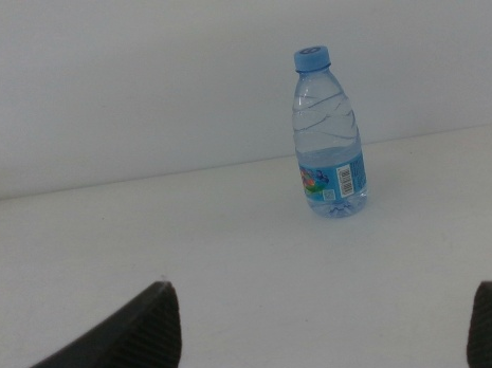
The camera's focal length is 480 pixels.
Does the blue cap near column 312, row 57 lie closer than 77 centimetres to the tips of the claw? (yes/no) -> Yes
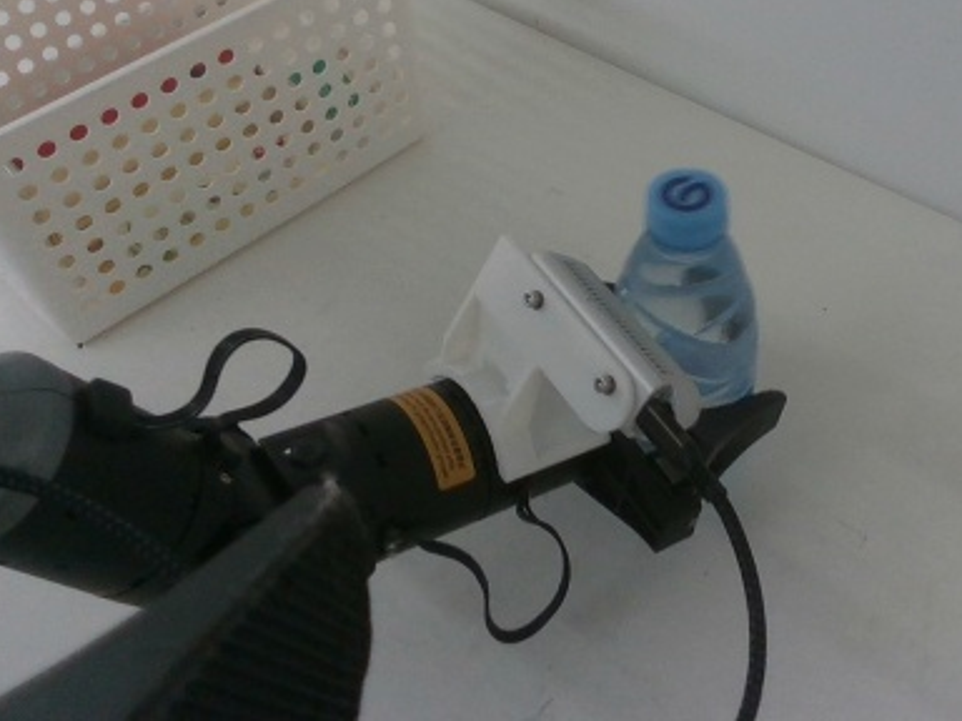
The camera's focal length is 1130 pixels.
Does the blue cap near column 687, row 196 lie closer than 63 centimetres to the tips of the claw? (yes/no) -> Yes
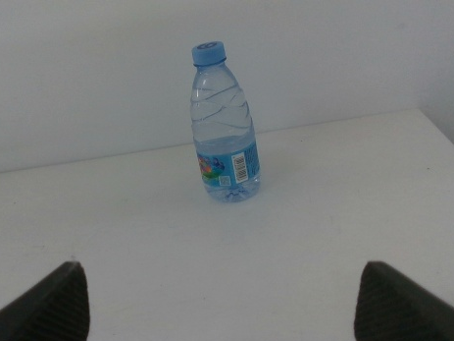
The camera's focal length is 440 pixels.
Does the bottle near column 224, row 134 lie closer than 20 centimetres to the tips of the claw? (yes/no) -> No
